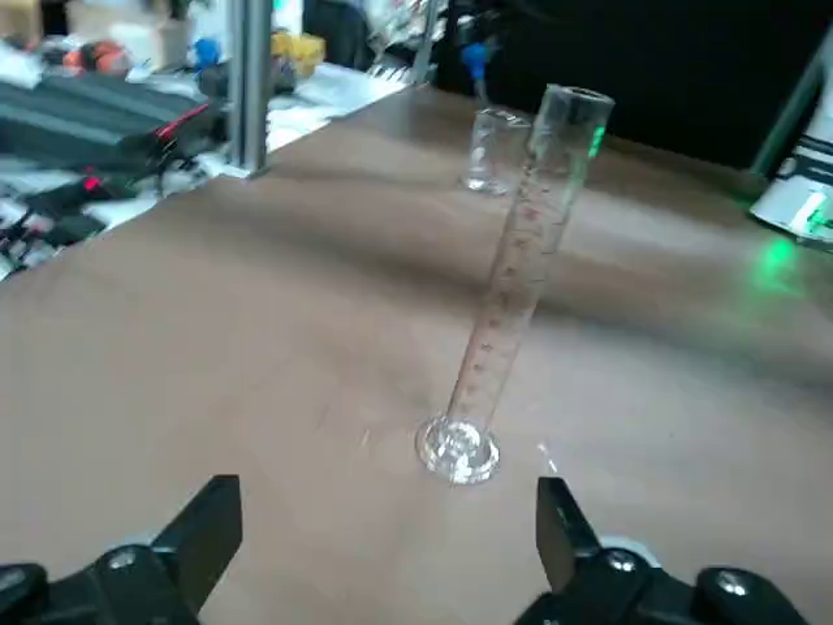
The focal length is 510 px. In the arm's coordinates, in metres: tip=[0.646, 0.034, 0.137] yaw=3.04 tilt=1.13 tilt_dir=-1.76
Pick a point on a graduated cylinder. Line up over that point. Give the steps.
Graduated cylinder: pixel (512, 293)
Spot straight below the gripper: below the image
Error right in the image ≈ 0.057 m
Error up in the image ≈ 0.138 m
Image right, in the arm's axes = (cos(yaw), sin(yaw)) = (cos(3.04), sin(3.04)) = (-0.995, 0.101)
Image up, in the arm's axes = (-sin(yaw), cos(yaw)) = (-0.101, -0.995)
Move = error right * image right + error up * image up = 0.057 * (-0.995, 0.101) + 0.138 * (-0.101, -0.995) = (-0.071, -0.132) m
Goal = tip + move = (0.646, 0.034) + (-0.071, -0.132) = (0.575, -0.098) m
Distance to move = sqrt((-0.071)^2 + (-0.132)^2) = 0.150 m
Already lined up (within 0.02 m)? 0.150 >= 0.02, so no
